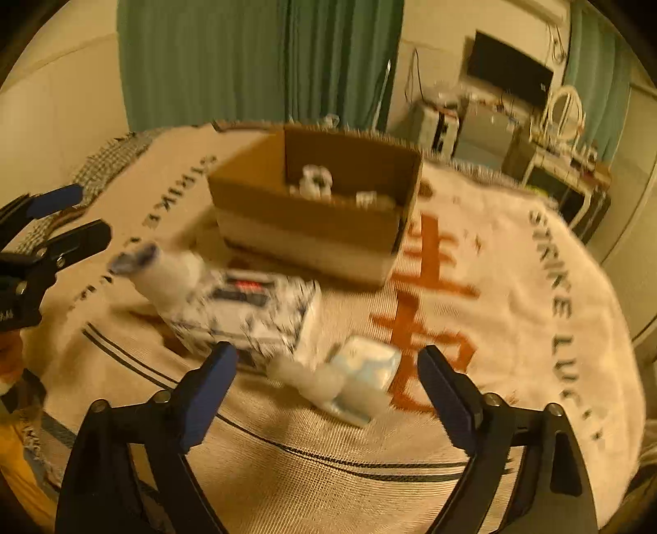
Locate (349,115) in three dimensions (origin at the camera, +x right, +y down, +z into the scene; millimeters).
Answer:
(188, -1388, 1871)

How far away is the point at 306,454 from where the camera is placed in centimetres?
15.9

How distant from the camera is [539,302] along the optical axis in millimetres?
269

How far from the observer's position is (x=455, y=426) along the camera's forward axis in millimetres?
70

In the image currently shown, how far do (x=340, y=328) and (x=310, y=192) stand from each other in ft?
0.66

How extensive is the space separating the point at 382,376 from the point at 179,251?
1.017 feet

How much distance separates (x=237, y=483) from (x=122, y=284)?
1.026 feet

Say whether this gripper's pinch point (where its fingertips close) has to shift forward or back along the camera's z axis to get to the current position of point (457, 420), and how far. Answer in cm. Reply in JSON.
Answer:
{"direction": "back", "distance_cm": 5.9}

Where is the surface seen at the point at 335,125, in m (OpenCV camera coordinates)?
(0.051, -1.033, 1.519)

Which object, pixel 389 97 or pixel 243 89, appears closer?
pixel 243 89

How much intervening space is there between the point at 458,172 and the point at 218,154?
0.55 m

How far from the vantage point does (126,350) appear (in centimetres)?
19.8

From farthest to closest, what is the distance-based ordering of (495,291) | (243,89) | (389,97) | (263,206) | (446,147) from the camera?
(389,97) → (446,147) → (243,89) → (495,291) → (263,206)

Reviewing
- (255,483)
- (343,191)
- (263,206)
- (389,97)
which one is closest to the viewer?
(255,483)

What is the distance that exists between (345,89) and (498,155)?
132.6 cm

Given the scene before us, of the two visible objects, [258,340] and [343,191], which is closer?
[258,340]

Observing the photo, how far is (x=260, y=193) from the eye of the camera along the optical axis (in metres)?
0.22

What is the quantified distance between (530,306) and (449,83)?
1.99 meters

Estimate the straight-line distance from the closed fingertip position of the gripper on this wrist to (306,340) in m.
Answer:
0.06

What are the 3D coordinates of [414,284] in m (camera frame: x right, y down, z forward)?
(0.106, 0.011, 0.298)

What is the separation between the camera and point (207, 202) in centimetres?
38.9

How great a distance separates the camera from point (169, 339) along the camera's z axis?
23.2 cm

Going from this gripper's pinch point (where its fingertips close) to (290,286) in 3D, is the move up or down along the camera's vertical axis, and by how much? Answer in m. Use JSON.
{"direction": "up", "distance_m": 0.028}

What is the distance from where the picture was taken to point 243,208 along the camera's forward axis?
246 millimetres

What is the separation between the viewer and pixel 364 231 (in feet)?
0.72

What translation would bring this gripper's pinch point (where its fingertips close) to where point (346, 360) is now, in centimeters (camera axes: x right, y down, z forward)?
(1.4, 3.4, 7.3)

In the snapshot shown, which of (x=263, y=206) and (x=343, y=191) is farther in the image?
(x=343, y=191)
